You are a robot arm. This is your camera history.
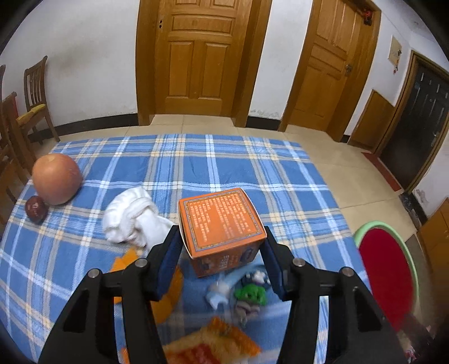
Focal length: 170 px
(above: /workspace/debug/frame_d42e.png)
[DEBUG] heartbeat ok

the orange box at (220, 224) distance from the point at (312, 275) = 2.3 in.
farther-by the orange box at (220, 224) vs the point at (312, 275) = 1.5 in.
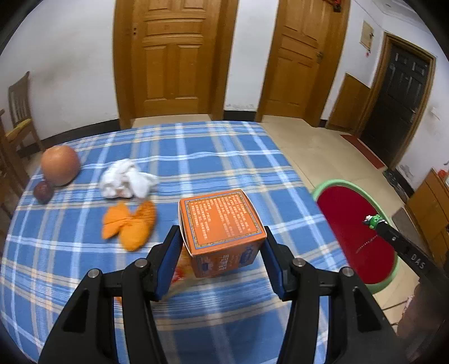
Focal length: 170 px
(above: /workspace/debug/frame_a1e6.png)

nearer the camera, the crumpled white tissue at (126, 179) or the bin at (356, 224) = The crumpled white tissue.
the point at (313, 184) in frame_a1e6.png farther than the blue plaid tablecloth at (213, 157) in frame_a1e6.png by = 33.9 in.
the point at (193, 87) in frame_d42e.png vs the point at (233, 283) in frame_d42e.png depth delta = 50.7 in.
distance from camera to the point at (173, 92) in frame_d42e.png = 55.6 in.
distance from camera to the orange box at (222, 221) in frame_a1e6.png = 4.1 in.
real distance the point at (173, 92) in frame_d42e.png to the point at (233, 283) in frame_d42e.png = 65.8 in.
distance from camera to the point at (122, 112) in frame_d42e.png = 48.9 in.
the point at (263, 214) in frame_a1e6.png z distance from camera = 8.4 in.
